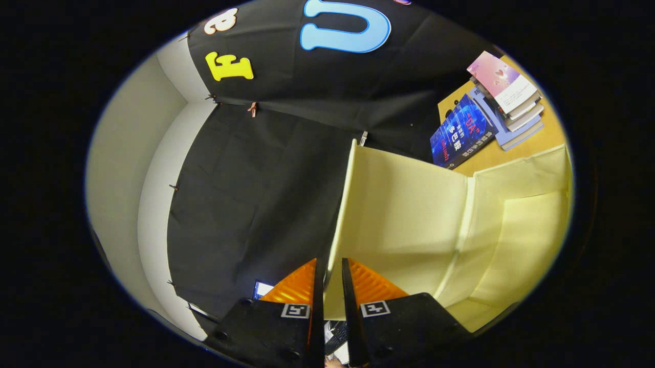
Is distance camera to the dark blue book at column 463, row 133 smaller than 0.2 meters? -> No.
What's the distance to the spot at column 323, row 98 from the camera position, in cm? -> 76.7 centimeters from the camera.
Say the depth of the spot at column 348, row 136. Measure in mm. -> I'd say 887 millimeters.
